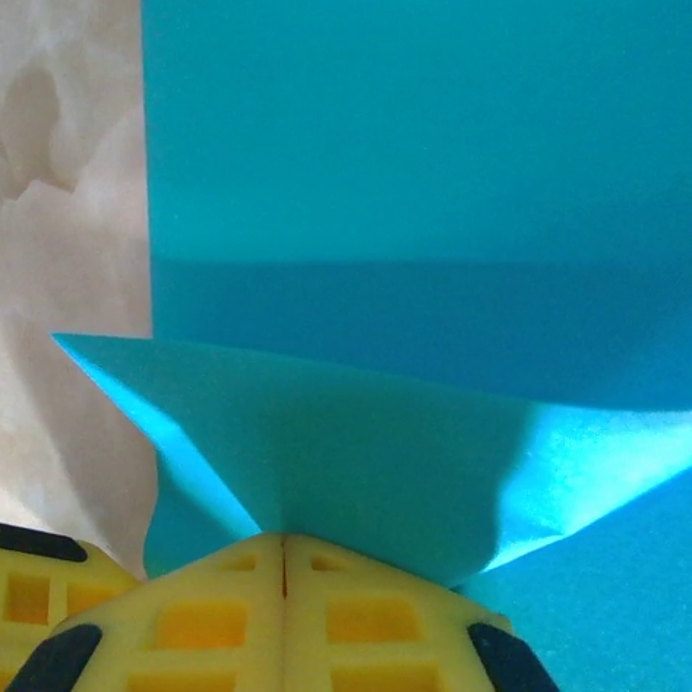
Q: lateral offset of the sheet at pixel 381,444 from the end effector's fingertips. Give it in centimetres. 1.3 cm to the right
